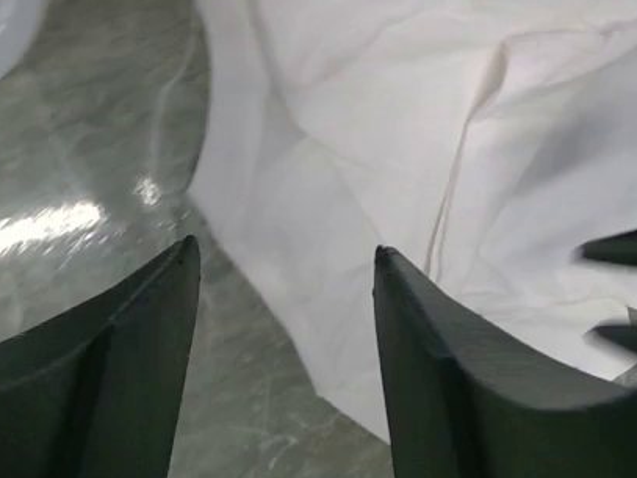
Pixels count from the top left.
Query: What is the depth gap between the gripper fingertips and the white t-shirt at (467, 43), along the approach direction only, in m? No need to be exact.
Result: 0.19 m
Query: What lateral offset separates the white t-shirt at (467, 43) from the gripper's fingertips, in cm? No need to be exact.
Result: right by 9 cm
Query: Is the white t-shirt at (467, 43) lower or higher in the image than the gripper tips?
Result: higher
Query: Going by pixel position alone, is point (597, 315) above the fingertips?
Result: no
